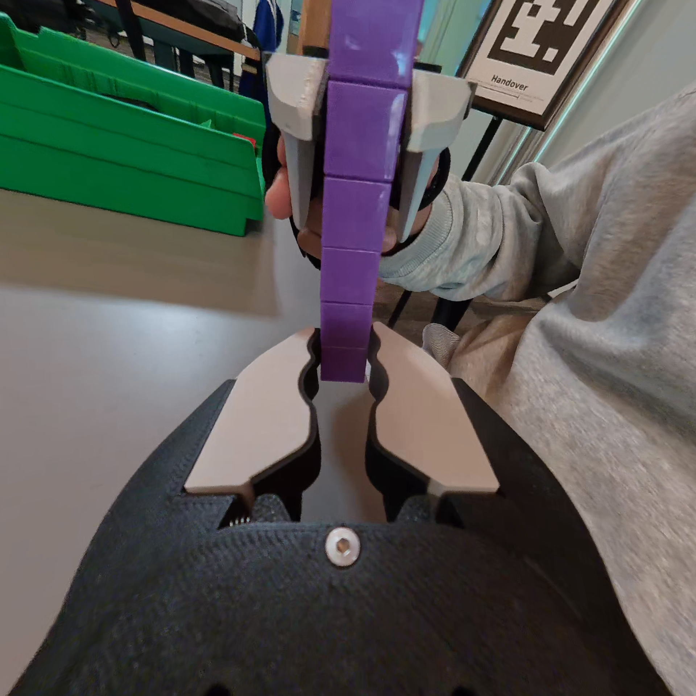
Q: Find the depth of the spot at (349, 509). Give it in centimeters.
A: about 17.3 centimeters
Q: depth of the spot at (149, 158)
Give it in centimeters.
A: about 27.1 centimeters
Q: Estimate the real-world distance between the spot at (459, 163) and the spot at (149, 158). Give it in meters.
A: about 3.163 meters
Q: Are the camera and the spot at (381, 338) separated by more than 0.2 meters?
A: no
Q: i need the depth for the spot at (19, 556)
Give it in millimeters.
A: about 122 millimeters
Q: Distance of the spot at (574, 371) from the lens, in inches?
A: about 9.9 inches
